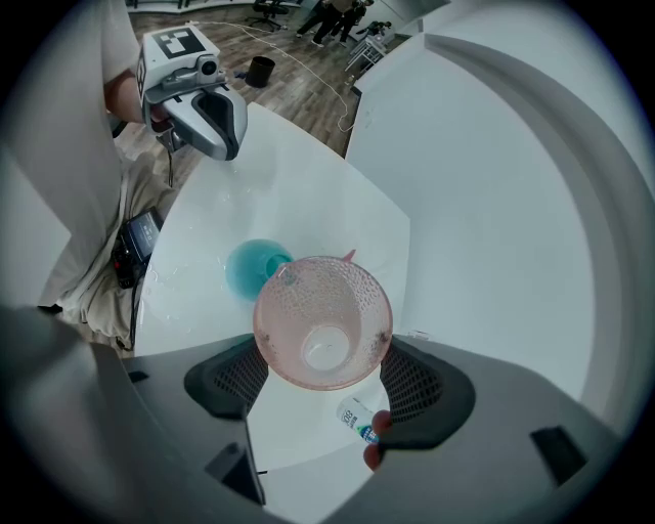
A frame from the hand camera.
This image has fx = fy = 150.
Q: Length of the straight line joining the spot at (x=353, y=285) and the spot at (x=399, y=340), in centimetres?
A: 4.2 centimetres
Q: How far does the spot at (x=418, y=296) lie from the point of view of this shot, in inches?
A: 18.4 inches
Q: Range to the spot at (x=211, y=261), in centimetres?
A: 19.5 centimetres
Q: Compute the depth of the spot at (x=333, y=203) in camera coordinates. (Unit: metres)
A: 0.328 metres
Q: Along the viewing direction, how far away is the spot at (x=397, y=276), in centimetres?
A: 44.9 centimetres
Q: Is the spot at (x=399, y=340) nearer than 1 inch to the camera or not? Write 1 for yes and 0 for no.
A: 0
